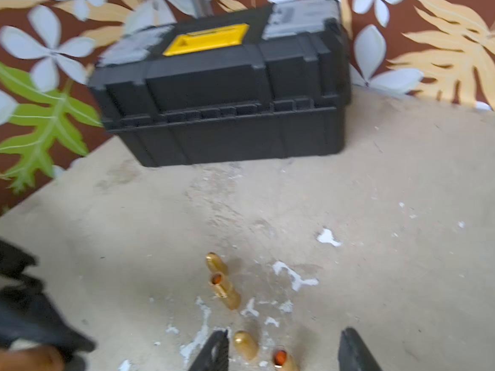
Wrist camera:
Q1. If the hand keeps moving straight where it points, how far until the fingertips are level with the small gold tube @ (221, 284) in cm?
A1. About 16.6 centimetres.

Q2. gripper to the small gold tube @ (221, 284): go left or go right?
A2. Going by the photo, left.

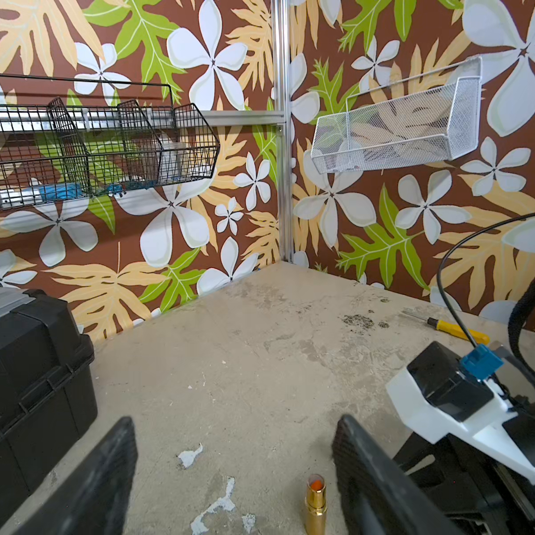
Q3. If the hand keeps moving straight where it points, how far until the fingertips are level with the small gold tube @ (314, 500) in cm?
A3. About 8.2 centimetres.

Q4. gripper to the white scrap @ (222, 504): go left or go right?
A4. Going by the photo, left.

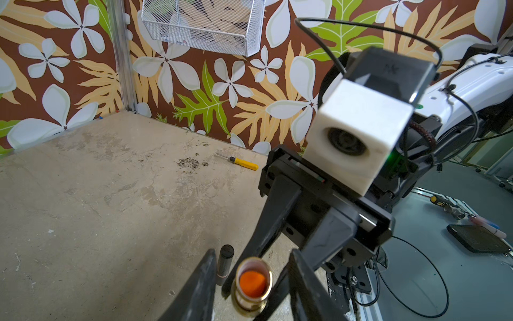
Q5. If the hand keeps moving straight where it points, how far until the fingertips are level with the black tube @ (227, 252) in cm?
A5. About 10.7 centimetres.

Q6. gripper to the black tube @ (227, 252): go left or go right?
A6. Going by the photo, left.

